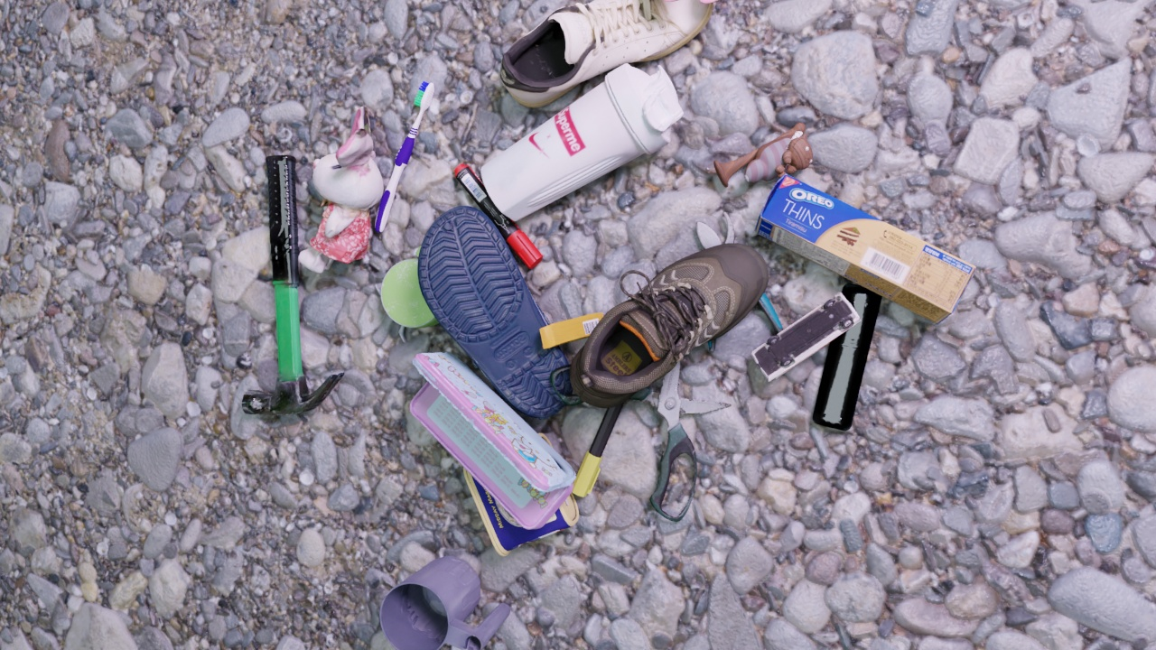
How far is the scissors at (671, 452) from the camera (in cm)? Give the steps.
Edge pixels: (574, 495), (730, 404)
True size across the view: about 19.7 cm
Apparent size = sqrt((730 - 574)^2 + (495 - 404)^2) = 181 px
Focal length: about 830 px
Distance from the camera = focal length * true size / apparent size = 830 * 19.7 / 181 = 90.3 cm
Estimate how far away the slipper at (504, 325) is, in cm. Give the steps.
Edge pixels: (436, 219), (553, 415)
True size across the view: about 25.4 cm
Apparent size = sqrt((553 - 436)^2 + (415 - 219)^2) = 228 px
Distance from the camera = focal length * true size / apparent size = 830 * 25.4 / 228 = 92.5 cm
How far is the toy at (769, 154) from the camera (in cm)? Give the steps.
Edge pixels: (720, 182), (809, 141)
True size across the view: about 10.1 cm
Apparent size = sqrt((809 - 720)^2 + (182 - 141)^2) = 98 px
Distance from the camera = focal length * true size / apparent size = 830 * 10.1 / 98 = 85.5 cm
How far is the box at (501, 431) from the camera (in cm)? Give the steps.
Edge pixels: (414, 357), (557, 510)
True size across the view: about 22.3 cm
Apparent size = sqrt((557 - 414)^2 + (510 - 357)^2) = 209 px
Distance from the camera = focal length * true size / apparent size = 830 * 22.3 / 209 = 88.6 cm
